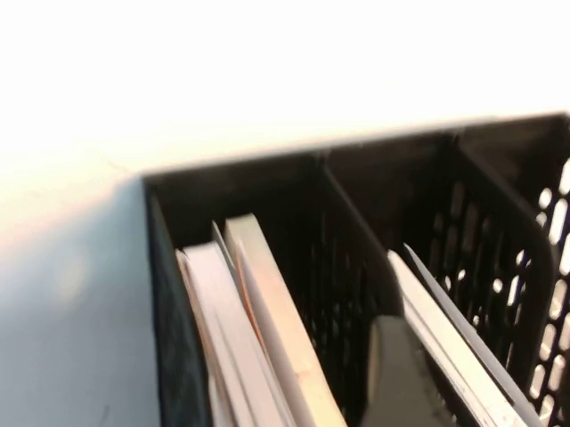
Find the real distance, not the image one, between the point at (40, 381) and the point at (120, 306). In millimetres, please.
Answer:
66 mm
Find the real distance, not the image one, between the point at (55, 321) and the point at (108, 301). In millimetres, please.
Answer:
28 mm
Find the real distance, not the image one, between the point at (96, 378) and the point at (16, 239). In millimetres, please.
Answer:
121 mm
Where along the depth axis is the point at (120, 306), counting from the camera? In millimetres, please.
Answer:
303 mm
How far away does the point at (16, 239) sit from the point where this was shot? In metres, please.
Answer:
0.252 m
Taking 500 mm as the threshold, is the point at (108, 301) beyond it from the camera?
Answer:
no
